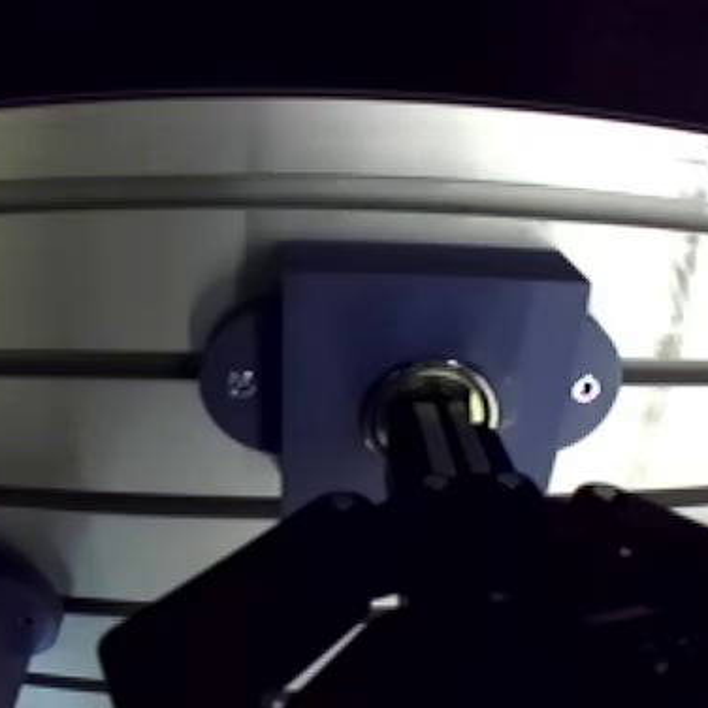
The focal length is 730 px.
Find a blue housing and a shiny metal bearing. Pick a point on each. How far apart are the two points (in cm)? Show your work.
Blue housing: at (430, 311), depth ≈ 16.7 cm
Shiny metal bearing: at (435, 383), depth ≈ 17.2 cm
Gap in the image plane ≈ 1.7 cm
Depth gap = 17.2 - 16.7 = 0.5 cm
Straight-line distance = √(gap in the image plane² + depth gap²) = √(1.7² + 0.5²) = 1.8 cm
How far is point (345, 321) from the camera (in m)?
0.168
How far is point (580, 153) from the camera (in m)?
0.174
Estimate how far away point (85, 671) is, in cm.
26.4
